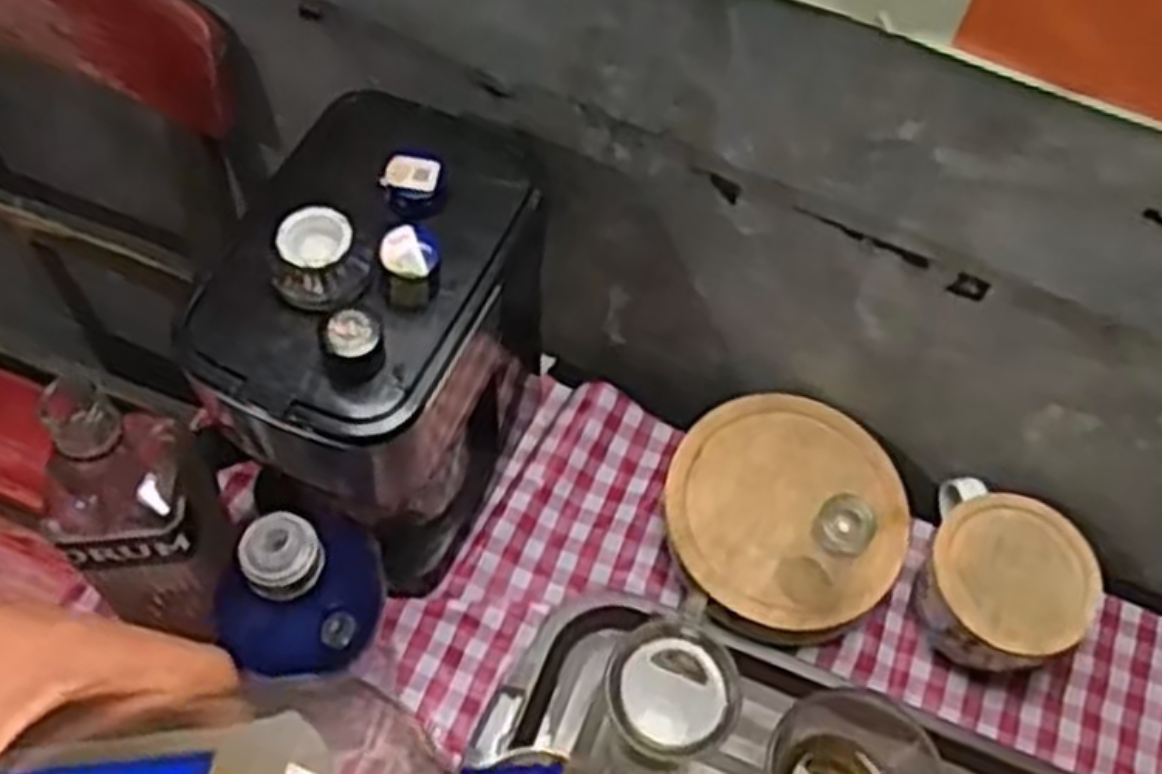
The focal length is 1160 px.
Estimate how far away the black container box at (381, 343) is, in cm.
67.6
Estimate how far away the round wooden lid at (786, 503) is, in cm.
73.6
